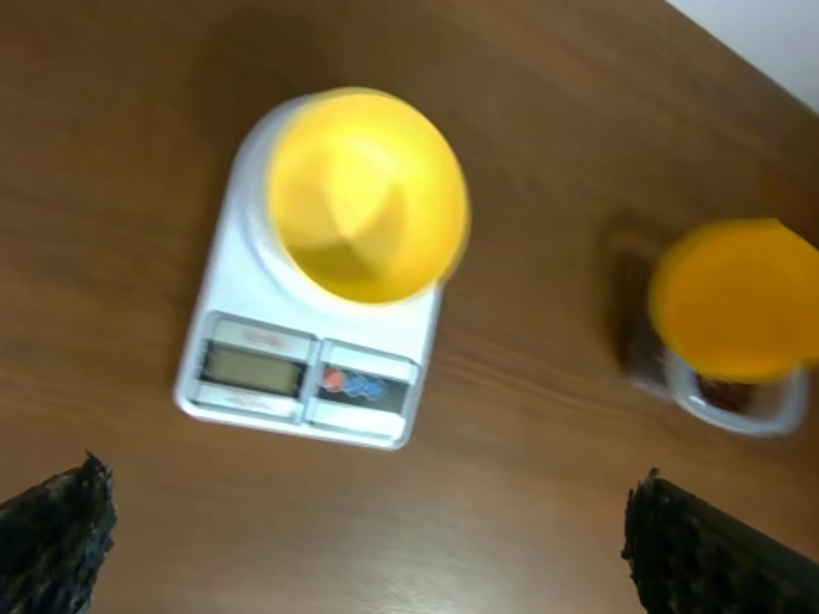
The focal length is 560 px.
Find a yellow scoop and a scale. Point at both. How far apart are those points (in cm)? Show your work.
Yellow scoop: pixel (751, 318), depth ≈ 23.7 cm
Scale: pixel (304, 360), depth ≈ 34.9 cm
Difference in the image plane ≈ 21.0 cm
Depth difference = 34.9 − 23.7 = 11.2 cm
Distance = √(difference in the image plane² + depth difference²) = √(21.0² + 11.2²) = 23.8 cm
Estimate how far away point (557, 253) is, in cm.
47.2
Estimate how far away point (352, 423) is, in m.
0.366
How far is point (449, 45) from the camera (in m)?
0.436
